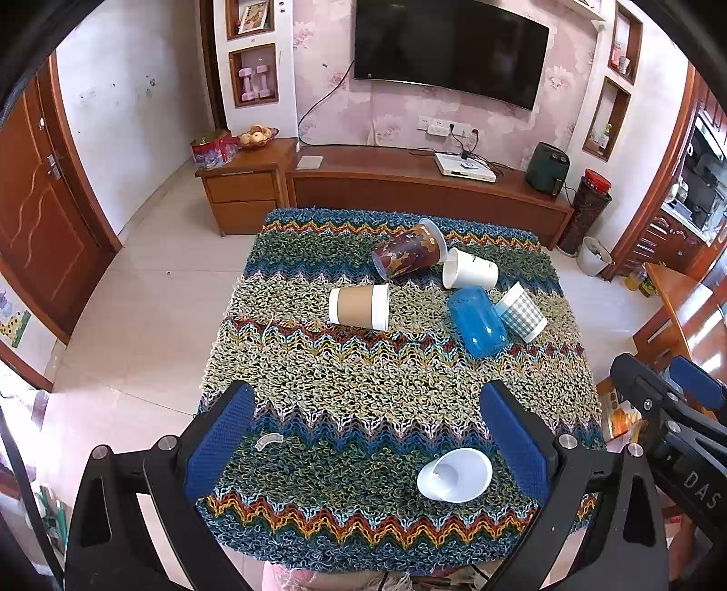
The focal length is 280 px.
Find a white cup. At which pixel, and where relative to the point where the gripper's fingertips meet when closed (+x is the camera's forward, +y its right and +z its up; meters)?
(470, 272), offset (0.309, 0.175, 0.088)

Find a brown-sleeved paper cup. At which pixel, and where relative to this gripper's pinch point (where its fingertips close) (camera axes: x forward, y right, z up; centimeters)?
[359, 307], offset (25.7, -0.6, 3.0)

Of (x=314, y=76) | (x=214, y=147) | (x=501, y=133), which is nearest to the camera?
(x=214, y=147)

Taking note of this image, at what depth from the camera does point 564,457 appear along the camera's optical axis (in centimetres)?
5.9

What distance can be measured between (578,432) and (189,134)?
3.321 meters

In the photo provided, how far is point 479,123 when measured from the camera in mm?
1358

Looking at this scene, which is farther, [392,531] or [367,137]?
[367,137]

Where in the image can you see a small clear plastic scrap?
(269, 440)

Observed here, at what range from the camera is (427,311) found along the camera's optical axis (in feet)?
1.493

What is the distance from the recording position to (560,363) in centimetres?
39.7

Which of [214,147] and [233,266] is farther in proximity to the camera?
[233,266]

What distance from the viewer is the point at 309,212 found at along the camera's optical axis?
0.610m

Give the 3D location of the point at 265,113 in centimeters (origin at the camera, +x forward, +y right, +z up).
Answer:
(127.8, -57.5, 110.5)

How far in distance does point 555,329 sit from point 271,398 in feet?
1.653

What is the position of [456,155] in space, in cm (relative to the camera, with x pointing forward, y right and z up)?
(146.0, 55.8, 89.8)

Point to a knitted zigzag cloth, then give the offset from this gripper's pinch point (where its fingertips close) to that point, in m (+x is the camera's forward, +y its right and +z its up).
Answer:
[363,391], offset (0.241, -0.001, -0.085)

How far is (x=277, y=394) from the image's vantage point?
1.190 feet

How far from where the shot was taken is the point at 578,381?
37.3 centimetres

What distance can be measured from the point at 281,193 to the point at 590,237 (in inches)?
80.78

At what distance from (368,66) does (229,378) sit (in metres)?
1.585

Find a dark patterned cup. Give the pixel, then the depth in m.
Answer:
[409, 255], 0.456 m

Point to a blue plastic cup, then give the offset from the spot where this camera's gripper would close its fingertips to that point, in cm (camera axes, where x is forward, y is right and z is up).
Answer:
[477, 321], offset (25.5, 16.6, 1.0)

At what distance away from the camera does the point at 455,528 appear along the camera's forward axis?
0.256 meters
